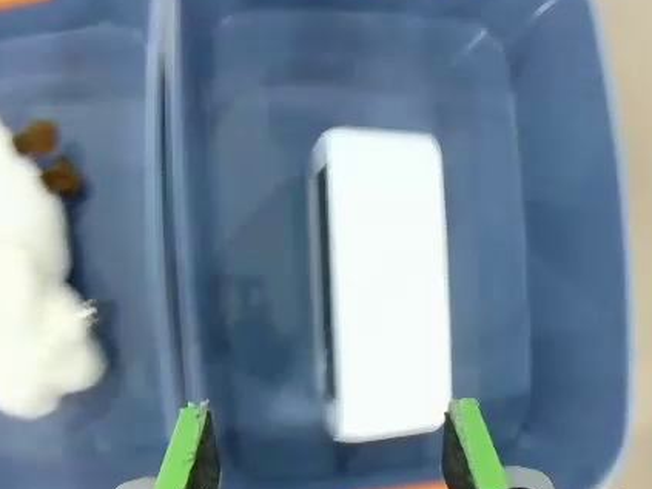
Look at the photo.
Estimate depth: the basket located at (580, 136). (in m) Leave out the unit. 0.265
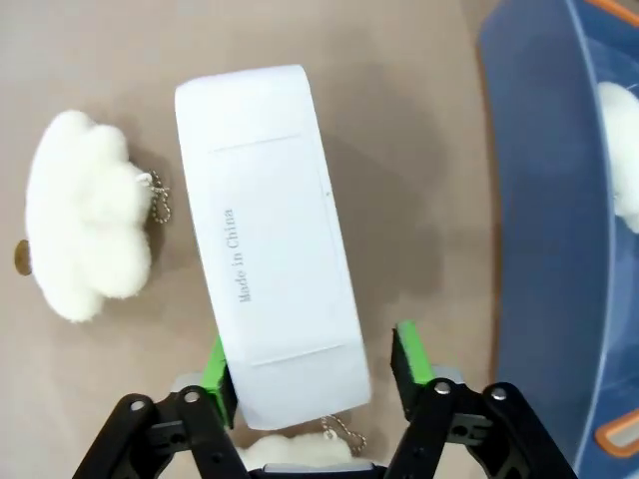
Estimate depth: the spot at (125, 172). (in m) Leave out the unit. 0.153
